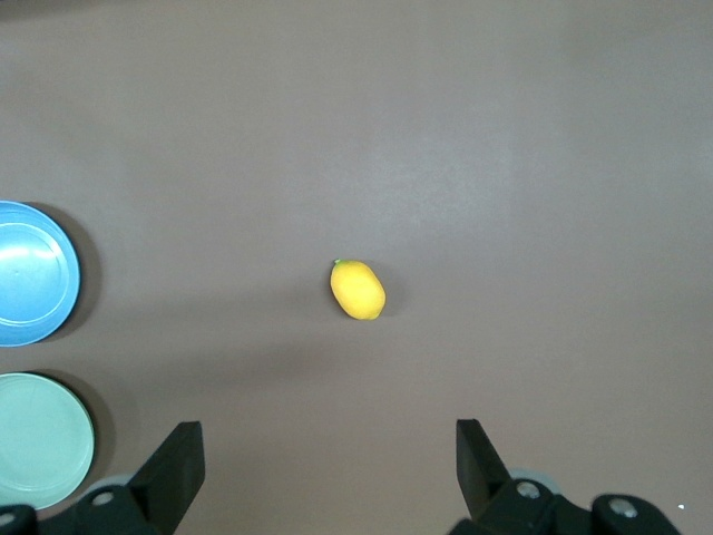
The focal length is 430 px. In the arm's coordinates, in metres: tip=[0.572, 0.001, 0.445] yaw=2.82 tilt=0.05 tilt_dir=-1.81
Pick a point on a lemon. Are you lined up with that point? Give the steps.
Lemon: pixel (360, 294)
Going straight down, the gripper lands at: (349, 293)
Error right in the picture ≈ 0.014 m
Error up in the picture ≈ -0.002 m
Picture right, in the arm's axes = (cos(yaw), sin(yaw)) = (cos(2.82), sin(2.82)) = (-0.949, 0.316)
Picture up, in the arm's axes = (-sin(yaw), cos(yaw)) = (-0.316, -0.949)
Move = error right × picture right + error up × picture up = 0.014 × (-0.949, 0.316) + (-0.002) × (-0.316, -0.949) = (-0.013, 0.006) m
Target = tip + move = (0.572, 0.001) + (-0.013, 0.006) = (0.559, 0.007) m
Length of the move = √((-0.013)² + 0.006²) = 0.014 m
Lined up (within 0.02 m)? 0.014 < 0.02, so yes
